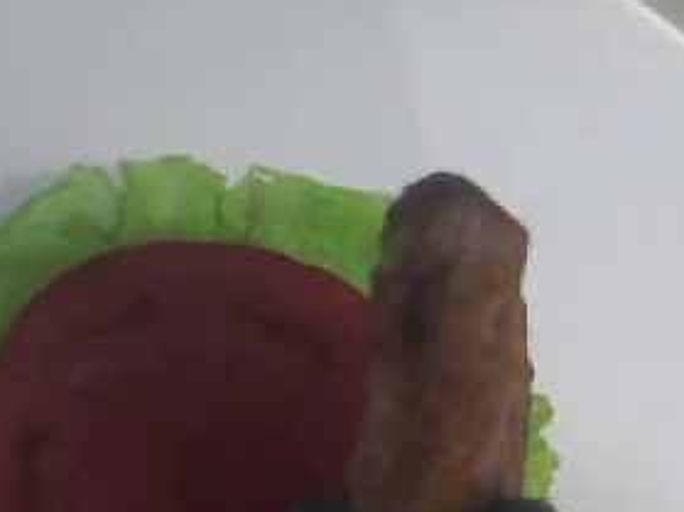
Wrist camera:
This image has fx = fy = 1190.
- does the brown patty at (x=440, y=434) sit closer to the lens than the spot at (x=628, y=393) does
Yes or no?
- Yes
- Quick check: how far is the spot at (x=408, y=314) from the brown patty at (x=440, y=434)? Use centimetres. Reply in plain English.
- The straight-line distance between the spot at (x=408, y=314) and the brown patty at (x=440, y=434) is 1.2 cm.
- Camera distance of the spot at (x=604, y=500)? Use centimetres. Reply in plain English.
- The spot at (x=604, y=500) lies at roughly 24.5 cm from the camera.
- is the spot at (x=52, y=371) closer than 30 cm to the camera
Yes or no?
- Yes
